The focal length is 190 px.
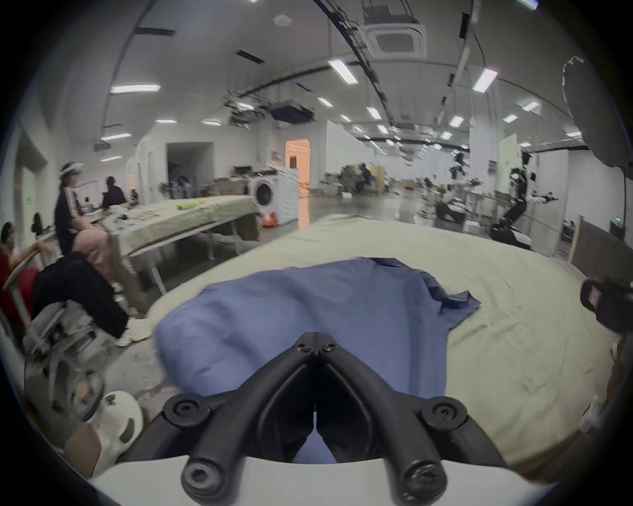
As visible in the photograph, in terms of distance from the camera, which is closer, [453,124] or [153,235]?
[153,235]

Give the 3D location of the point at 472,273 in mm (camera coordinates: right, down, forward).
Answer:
(491, 62, 456)

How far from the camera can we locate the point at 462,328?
10.43 inches

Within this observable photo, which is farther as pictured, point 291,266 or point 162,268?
point 162,268

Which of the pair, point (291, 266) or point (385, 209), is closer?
point (291, 266)

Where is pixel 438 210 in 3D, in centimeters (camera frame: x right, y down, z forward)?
(267.2, -93.7, 346.6)

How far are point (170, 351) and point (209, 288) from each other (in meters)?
0.173

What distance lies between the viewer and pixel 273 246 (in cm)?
67.9

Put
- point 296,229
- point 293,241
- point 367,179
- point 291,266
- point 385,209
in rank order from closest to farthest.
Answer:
point 291,266, point 293,241, point 296,229, point 385,209, point 367,179

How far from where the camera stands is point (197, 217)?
1.056m

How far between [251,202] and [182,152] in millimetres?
6568

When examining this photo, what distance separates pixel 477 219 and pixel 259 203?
14.280 feet

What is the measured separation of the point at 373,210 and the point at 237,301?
4.289m

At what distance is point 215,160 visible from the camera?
5.670 meters

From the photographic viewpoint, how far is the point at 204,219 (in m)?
1.107

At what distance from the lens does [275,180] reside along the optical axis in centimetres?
245.3

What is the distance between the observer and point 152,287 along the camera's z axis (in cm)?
111.6

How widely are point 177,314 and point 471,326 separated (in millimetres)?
562

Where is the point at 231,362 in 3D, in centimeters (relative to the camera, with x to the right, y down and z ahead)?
(-11.6, 14.9, 21.2)

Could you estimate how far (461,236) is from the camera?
844 millimetres

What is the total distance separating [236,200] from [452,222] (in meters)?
4.035

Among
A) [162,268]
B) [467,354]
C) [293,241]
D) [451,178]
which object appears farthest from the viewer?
[451,178]

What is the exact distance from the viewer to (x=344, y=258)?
1.890 ft
